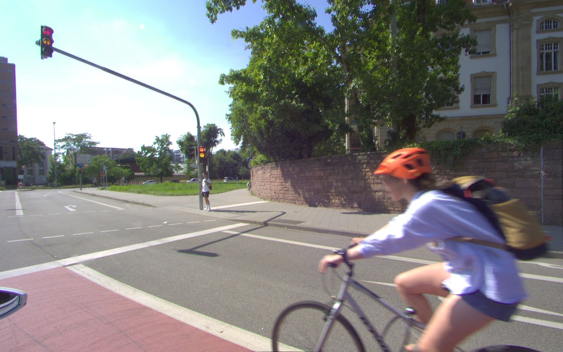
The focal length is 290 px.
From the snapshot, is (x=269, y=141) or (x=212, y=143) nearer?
(x=269, y=141)

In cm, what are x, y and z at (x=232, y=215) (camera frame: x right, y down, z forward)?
(-219, 143, 1267)

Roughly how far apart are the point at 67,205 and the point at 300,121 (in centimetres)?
1533

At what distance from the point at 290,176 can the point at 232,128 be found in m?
29.1

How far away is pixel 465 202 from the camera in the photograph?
4.28 ft

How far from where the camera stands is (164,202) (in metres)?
18.5

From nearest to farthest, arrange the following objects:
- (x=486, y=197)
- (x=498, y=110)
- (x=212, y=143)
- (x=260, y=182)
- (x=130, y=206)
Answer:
(x=486, y=197), (x=130, y=206), (x=260, y=182), (x=498, y=110), (x=212, y=143)

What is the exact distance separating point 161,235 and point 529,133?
11.1m

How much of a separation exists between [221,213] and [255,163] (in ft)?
32.7

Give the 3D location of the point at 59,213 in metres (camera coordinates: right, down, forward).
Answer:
(-10.45, 1.46, 13.56)

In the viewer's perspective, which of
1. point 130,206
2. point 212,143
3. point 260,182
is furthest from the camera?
point 212,143

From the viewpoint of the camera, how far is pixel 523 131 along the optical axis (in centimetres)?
884

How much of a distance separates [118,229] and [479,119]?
29.2 meters

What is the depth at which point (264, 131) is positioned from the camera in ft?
51.5

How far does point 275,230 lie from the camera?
9.00 metres

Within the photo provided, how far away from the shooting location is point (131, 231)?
8946 millimetres

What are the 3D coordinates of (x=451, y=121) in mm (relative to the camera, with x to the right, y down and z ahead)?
(15563, -5303, 26382)

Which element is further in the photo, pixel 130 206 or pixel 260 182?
pixel 260 182

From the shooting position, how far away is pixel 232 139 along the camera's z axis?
1530 inches

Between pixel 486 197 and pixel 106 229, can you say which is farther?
pixel 106 229

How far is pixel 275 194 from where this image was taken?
18.0 meters

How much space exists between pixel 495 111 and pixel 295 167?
21617 mm

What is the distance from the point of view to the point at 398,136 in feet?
39.3
